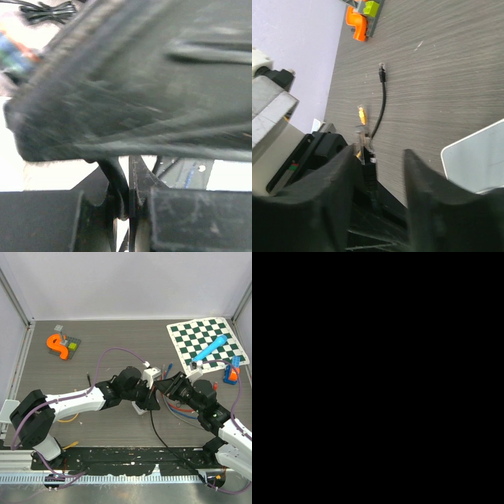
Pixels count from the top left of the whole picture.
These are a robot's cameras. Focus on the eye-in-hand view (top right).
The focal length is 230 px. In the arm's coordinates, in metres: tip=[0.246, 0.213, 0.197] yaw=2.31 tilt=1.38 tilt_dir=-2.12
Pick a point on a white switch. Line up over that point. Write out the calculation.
White switch: at (490, 154)
Going straight down, the gripper lands at: (378, 152)
Gap right in the picture ≈ -0.013 m, after correcting for the viewing angle (in raw pixels, the point is right of the landing spot)
Gap up in the picture ≈ 0.021 m
Picture right, in the arm's axes = (cos(yaw), sin(yaw)) = (cos(2.31), sin(2.31)) = (-0.674, 0.739)
Picture up, in the arm's axes = (-sin(yaw), cos(yaw)) = (-0.739, -0.674)
Move = gap right * picture right + gap up * picture up = -0.013 * (-0.674, 0.739) + 0.021 * (-0.739, -0.674) = (-0.007, -0.024) m
Goal = tip + move = (0.246, 0.213) + (-0.007, -0.024) = (0.239, 0.189) m
Length of the move = sqrt((-0.007)^2 + (-0.024)^2) = 0.025 m
Already lined up (within 0.02 m)? 0.025 >= 0.02, so no
